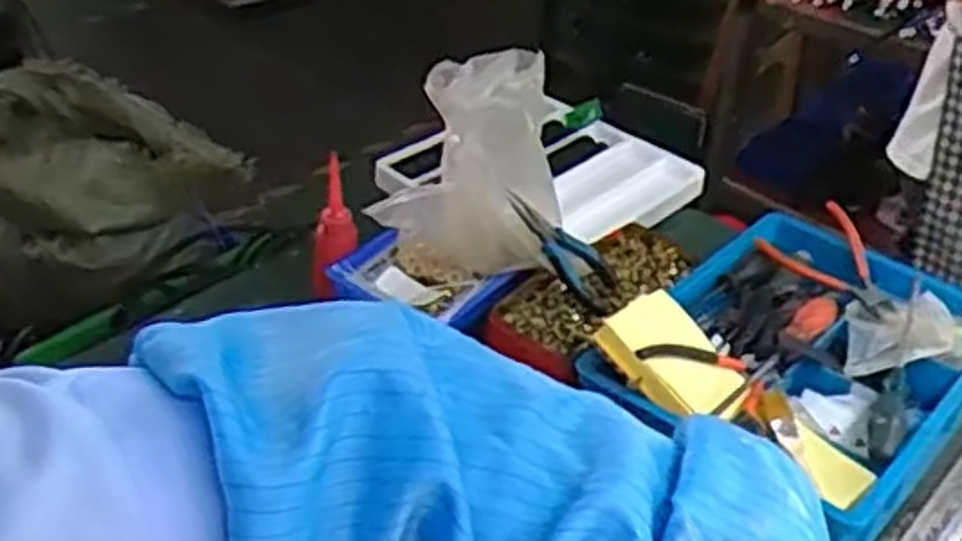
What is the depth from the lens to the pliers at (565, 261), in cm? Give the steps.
Edge pixels: (511, 192), (609, 313)
True size across the line of sight ≈ 16.0 cm
Size in the image = √((609 - 511)² + (313 - 192)²) = 156 px
Focal length ≈ 1030 px
Distance from the camera = focal length · true size / size in the image = 1030 · 16.0 / 156 = 105.6 cm
